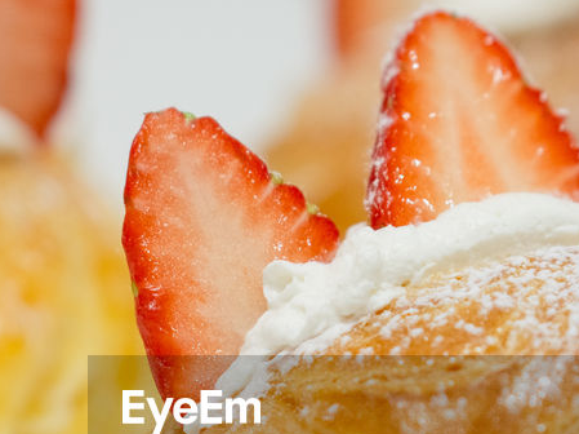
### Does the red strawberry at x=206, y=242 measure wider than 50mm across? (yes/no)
No

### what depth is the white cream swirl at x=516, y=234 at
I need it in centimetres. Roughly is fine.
25cm

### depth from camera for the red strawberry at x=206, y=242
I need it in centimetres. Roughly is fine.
26cm

